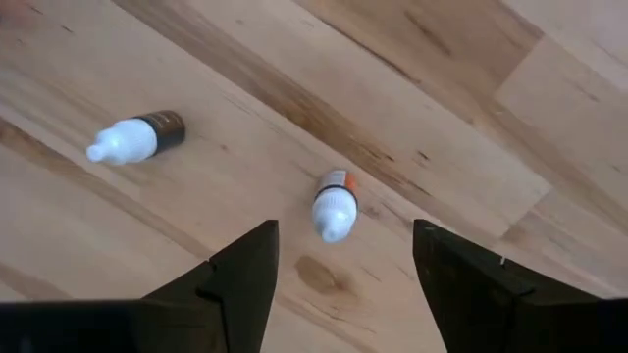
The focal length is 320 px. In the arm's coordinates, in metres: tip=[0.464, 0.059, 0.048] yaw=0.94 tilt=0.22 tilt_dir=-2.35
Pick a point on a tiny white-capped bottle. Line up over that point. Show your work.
Tiny white-capped bottle: pixel (334, 205)
Going straight down, the gripper lands at: (355, 214)
Gap right in the image ≈ -0.008 m
Gap up in the image ≈ 0.004 m
Image right, in the arm's axes = (cos(yaw), sin(yaw)) = (cos(0.94), sin(0.94)) = (0.590, 0.808)
Image up, in the arm's axes = (-sin(yaw), cos(yaw)) = (-0.808, 0.590)
Move = gap right · image right + gap up · image up = -0.008 · (0.590, 0.808) + 0.004 · (-0.808, 0.590) = (-0.008, -0.004) m
New position = tip + move = (0.464, 0.059) + (-0.008, -0.004) = (0.456, 0.055) m
Distance to move = √((-0.008)² + (-0.004)²) = 0.009 m
Already lined up (within 0.02 m)? 0.009 < 0.02, so yes
